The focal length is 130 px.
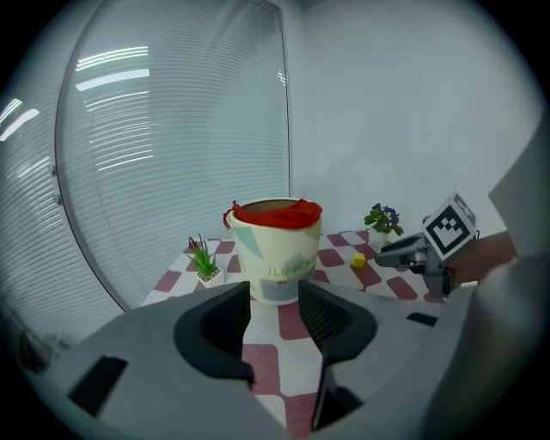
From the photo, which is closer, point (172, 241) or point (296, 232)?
point (296, 232)

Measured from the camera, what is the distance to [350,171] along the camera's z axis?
757mm

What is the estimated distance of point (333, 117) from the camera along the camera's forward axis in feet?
2.29

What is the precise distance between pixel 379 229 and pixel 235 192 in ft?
2.00

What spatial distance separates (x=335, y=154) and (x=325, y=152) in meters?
0.08

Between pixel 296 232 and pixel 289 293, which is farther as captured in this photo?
pixel 289 293

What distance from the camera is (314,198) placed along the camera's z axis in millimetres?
988

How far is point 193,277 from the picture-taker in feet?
1.03

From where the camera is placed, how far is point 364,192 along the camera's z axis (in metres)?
0.73

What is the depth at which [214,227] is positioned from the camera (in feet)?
1.92

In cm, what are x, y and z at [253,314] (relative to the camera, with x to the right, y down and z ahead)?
(-4.6, 19.1, 22.6)

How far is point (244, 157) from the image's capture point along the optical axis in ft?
1.92

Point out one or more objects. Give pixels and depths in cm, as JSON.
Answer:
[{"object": "container", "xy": [273, 248], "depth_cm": 18.4}]

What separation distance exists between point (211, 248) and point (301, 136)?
79.9 cm

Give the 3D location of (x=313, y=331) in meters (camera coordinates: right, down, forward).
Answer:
(0.025, 0.077, 0.071)

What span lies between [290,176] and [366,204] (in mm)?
529

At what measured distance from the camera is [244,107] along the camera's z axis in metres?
0.50

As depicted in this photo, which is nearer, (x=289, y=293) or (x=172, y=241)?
(x=289, y=293)
